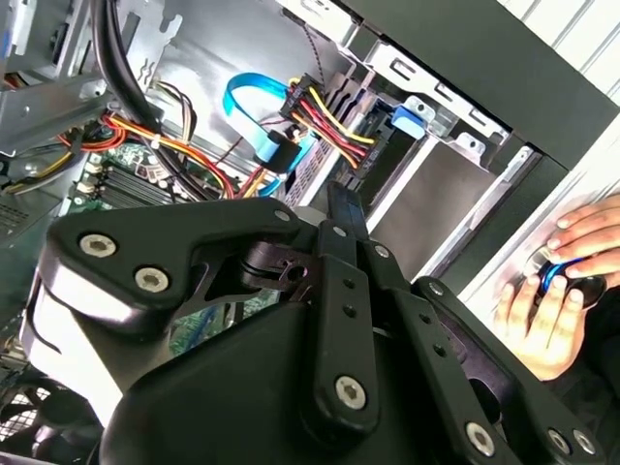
Question: how far behind the spot at (x=106, y=225), depth-wise, is the spot at (x=546, y=154)?
(1) 7.9 inches (2) 4.6 inches (3) 2.6 inches (4) 1.5 inches
Answer: 2

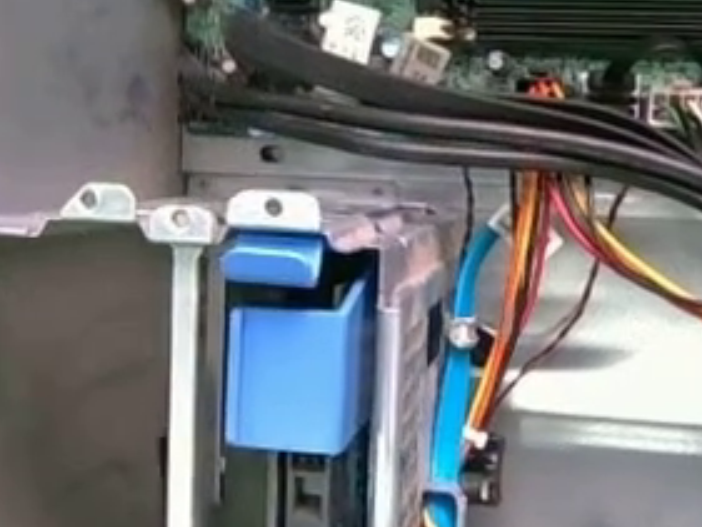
Question: how far behind the spot at (x=28, y=490), depth-wise, is the spot at (x=385, y=16)?
(1) 1.4 inches (2) 2.1 inches
Answer: 2

